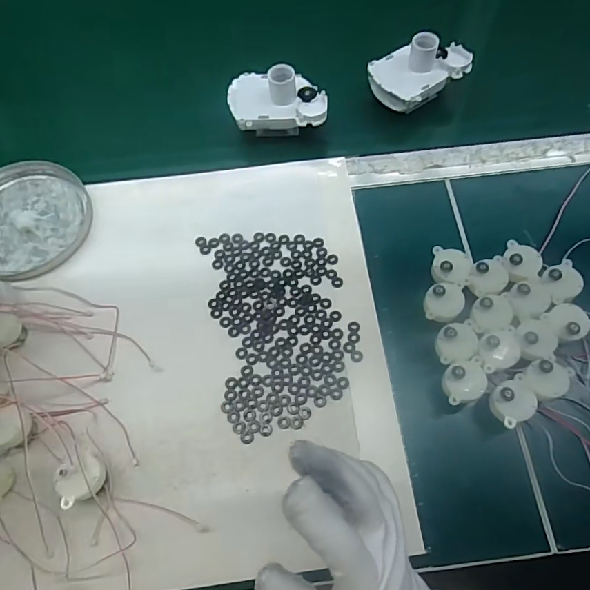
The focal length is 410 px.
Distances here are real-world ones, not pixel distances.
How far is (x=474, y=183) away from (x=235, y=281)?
260 millimetres

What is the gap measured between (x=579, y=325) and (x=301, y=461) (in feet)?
0.848

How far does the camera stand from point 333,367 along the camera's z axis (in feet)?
1.148

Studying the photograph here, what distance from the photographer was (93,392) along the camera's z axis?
1.144 ft

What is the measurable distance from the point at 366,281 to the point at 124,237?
0.239 m

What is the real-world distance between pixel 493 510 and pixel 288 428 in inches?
6.68

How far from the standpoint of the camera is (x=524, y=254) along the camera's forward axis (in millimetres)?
359

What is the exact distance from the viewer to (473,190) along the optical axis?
1.401ft

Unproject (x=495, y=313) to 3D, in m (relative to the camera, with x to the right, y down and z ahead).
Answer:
(0.167, 0.017, 0.336)

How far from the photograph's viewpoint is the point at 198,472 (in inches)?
12.36

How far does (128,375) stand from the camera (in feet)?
1.177

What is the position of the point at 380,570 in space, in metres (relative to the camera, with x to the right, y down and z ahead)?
(0.046, 0.148, 0.202)

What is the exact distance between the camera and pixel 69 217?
1.451 ft

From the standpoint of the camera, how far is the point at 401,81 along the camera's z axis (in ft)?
1.513

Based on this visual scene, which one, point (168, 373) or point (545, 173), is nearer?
point (168, 373)

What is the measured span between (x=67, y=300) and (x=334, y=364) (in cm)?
25.0

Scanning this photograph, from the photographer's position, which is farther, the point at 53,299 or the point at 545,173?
the point at 545,173

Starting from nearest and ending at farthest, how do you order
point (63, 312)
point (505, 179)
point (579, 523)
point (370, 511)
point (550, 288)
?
point (370, 511) < point (579, 523) < point (550, 288) < point (63, 312) < point (505, 179)

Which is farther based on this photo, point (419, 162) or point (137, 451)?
point (419, 162)

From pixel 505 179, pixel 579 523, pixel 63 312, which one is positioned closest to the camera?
pixel 579 523

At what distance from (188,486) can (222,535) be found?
46 mm

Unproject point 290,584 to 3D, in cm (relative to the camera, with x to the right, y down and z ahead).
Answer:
(-0.2, 14.9, 19.6)

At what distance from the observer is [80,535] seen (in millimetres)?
295
